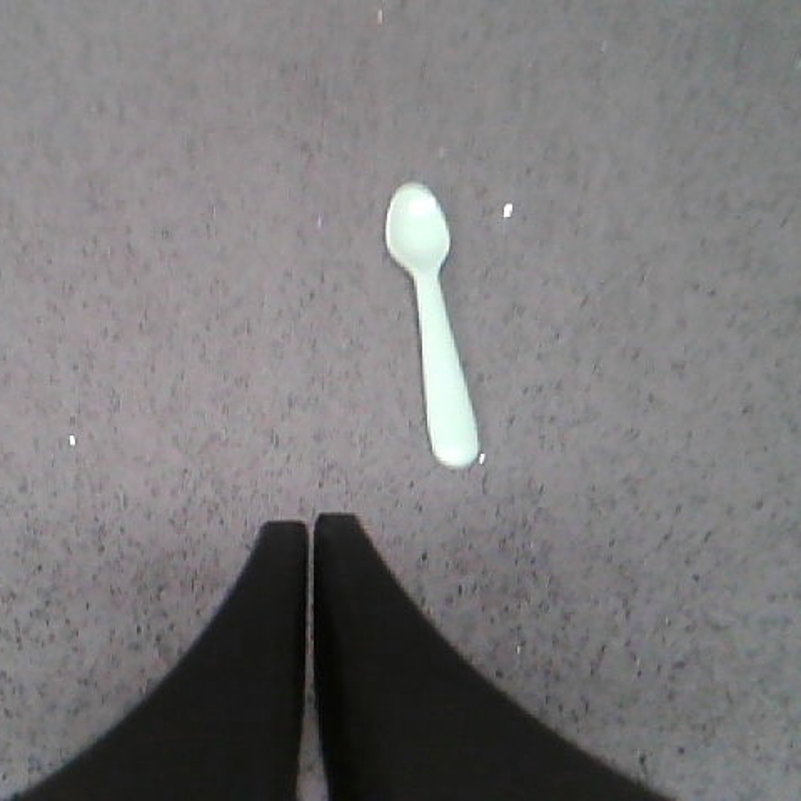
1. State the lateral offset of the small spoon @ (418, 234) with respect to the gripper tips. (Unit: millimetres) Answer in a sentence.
Measured sideways from the fingers, the position of the small spoon @ (418, 234) is 63 millimetres to the right.
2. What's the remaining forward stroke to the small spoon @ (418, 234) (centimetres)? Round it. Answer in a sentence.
The small spoon @ (418, 234) lies ahead of the gripper tips, along the gripper axis, by 32 centimetres.
